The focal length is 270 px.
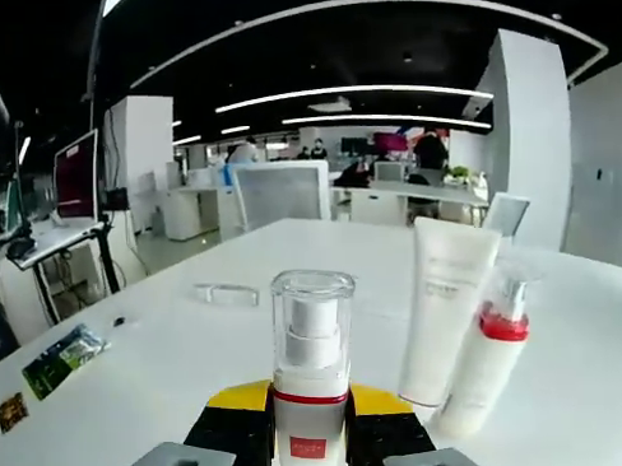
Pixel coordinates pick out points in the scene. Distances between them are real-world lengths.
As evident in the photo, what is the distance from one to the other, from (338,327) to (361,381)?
0.716 feet

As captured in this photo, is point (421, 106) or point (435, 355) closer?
point (435, 355)

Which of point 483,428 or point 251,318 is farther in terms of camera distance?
point 251,318

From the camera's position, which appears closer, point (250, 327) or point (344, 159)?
point (250, 327)

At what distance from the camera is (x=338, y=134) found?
5422mm

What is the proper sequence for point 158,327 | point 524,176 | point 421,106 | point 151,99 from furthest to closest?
1. point 421,106
2. point 151,99
3. point 524,176
4. point 158,327

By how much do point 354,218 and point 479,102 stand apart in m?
4.45

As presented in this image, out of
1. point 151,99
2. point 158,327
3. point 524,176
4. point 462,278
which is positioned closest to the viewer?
point 462,278

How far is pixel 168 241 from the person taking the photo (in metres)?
3.46

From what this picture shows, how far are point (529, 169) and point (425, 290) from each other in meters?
2.68

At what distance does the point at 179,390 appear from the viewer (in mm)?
232

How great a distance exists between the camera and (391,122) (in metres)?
5.15

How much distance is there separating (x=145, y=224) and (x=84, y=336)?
4.24m

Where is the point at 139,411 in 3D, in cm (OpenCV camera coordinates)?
(-17.9, 17.9, 19.0)

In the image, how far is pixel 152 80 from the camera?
3.33 metres

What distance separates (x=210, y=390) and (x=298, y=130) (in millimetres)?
5757

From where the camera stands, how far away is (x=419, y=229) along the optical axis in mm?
168

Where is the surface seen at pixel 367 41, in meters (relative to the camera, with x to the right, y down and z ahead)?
(0.743, -2.566, 2.854)

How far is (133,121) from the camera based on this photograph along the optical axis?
3.42m

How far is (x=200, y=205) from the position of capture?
359.6 centimetres

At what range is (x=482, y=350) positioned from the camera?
0.475 feet

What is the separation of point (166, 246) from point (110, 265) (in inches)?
111.75

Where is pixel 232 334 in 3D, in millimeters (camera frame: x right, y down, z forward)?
(-109, 139, 344)
